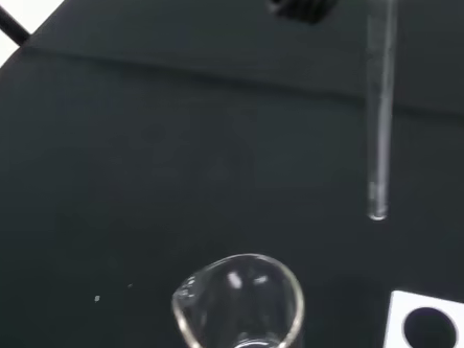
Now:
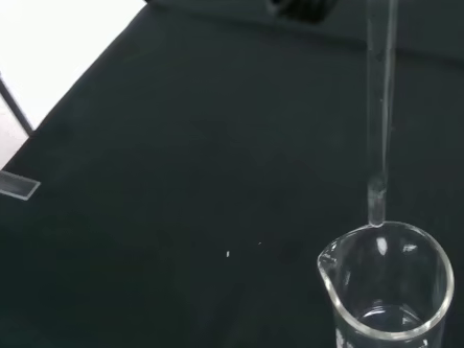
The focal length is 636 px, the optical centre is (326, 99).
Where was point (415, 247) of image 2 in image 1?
[266, 277]
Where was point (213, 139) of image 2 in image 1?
[83, 182]
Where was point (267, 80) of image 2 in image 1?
[141, 120]
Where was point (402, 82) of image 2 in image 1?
[277, 115]
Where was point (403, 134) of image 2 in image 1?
[277, 166]
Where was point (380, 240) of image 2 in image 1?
[232, 274]
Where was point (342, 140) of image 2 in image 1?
[216, 176]
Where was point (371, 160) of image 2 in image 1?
[244, 194]
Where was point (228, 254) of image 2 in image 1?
[94, 299]
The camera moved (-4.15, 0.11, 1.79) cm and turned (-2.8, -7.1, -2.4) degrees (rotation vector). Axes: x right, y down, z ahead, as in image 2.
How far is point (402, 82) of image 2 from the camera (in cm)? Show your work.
In image 1: (277, 115)
Lens distortion: small
Without the rotation = (277, 115) rotated by (2.8, 7.1, 2.4) degrees = (356, 83)
Disparity in x = 356 − 402 = -46 px
Pixels from centre = 356 − 326 = 30 px
Depth = (focal length × move right − pixels from centre × move ahead) / disparity = (636 × (-4.15) − 30 × 1.79) / (-46) = (-2639.4 − 53.7) / (-46) = -2693.1 / (-46) = 58.5 cm
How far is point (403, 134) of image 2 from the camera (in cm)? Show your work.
In image 1: (277, 166)
Lens distortion: small
Without the rotation = (277, 166) rotated by (2.8, 7.1, 2.4) degrees = (354, 134)
Disparity in x = 354 − 403 = -49 px
Pixels from centre = 354 − 326 = 28 px
Depth = (focal length × move right − pixels from centre × move ahead) / disparity = (636 × (-4.15) − 28 × 1.79) / (-49) = (-2639.4 − 50.12) / (-49) = -2689.52 / (-49) = 54.9 cm
